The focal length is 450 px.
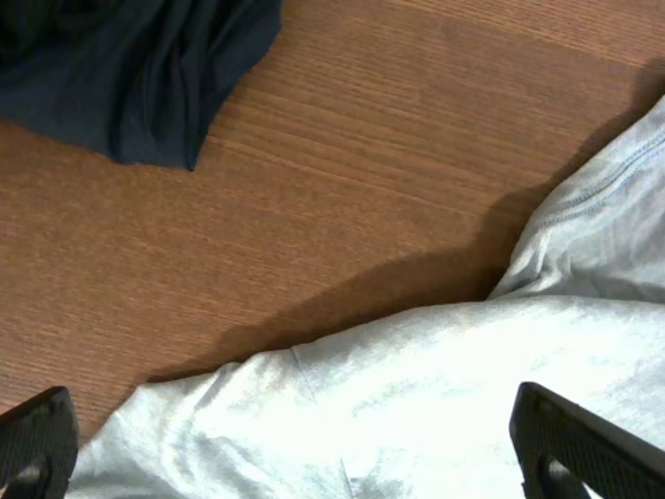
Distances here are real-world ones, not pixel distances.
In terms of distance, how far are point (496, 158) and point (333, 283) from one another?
110 mm

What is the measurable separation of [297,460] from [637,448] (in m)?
0.170

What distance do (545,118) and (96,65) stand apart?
22.7 cm

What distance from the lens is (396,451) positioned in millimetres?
221

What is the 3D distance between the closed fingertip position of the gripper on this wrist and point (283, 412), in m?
0.123

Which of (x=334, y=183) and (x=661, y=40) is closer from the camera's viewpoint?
(x=334, y=183)

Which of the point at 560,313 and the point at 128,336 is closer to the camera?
the point at 128,336

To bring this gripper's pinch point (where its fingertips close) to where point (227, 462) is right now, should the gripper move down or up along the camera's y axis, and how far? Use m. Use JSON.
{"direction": "down", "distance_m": 0.066}

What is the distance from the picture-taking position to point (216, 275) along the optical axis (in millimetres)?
218

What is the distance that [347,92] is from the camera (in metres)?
0.238

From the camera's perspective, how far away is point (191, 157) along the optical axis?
20.6 cm

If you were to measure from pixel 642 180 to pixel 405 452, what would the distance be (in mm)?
193

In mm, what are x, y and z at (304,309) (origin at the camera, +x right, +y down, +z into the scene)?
(-14, 30, 223)

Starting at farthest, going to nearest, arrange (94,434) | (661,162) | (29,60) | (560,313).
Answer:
(661,162) > (560,313) > (94,434) > (29,60)

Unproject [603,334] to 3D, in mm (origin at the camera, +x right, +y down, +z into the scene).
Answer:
(138, 44, 240)

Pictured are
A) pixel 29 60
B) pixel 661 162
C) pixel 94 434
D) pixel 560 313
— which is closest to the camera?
pixel 29 60

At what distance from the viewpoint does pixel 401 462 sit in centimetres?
22.0

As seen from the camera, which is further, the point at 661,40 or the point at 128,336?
the point at 661,40

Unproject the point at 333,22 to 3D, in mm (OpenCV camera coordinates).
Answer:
(0, -121, 241)

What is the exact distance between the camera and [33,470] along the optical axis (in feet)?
0.253

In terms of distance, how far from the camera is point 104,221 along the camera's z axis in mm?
213

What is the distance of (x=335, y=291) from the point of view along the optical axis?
226 mm

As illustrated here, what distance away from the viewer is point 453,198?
240mm

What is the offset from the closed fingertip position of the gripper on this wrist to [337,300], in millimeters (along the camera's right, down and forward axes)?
(11, -9, 131)

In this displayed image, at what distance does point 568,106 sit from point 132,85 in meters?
0.227

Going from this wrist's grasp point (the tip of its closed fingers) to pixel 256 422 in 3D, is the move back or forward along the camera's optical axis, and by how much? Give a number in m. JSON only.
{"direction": "forward", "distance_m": 0.114}

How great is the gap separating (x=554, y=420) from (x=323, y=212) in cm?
16.0
